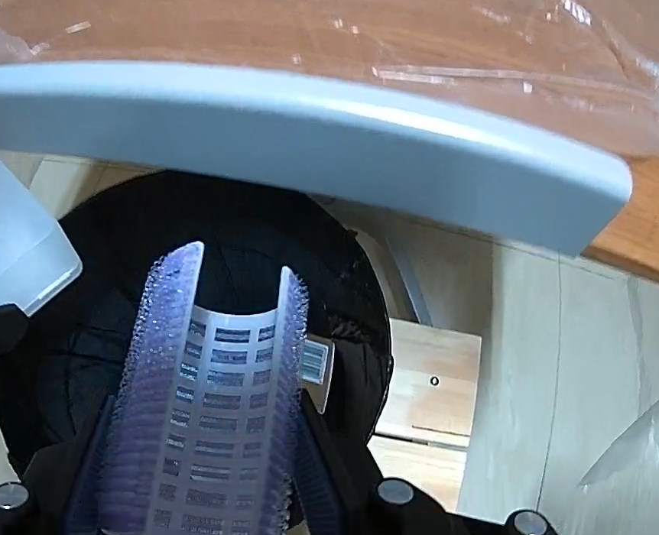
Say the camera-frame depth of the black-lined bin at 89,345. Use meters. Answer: Somewhere near 0.321 m.
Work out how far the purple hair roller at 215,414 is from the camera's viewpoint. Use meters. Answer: I'd estimate 0.094 m.
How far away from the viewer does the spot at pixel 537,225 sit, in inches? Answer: That's 5.2 in.
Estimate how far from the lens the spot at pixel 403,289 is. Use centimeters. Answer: I'd say 94.7 cm.
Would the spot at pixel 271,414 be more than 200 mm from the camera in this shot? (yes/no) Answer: No.
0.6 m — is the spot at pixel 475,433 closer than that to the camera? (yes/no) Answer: No.
